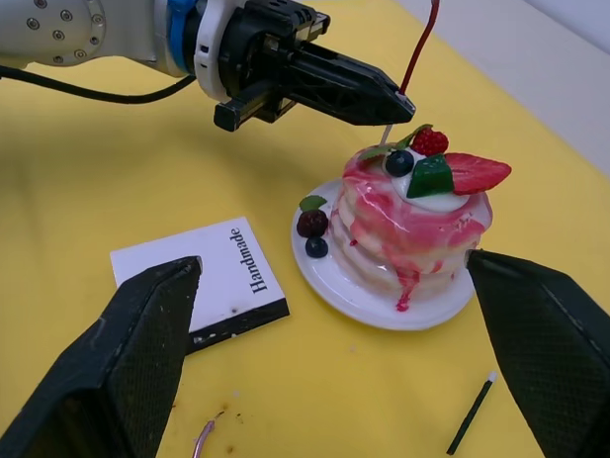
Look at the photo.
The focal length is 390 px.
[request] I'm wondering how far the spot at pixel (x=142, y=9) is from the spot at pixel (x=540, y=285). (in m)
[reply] 0.243 meters
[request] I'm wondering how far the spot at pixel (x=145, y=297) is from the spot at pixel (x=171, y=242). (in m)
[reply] 0.173 meters
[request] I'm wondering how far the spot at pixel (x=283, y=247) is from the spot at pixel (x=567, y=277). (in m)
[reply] 0.189 meters
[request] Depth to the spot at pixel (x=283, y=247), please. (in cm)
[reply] I'd say 25.4 centimeters.
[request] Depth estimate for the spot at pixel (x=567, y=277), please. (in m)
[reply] About 0.077 meters.
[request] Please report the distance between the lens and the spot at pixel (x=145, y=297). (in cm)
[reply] Looks like 7.4 centimeters.
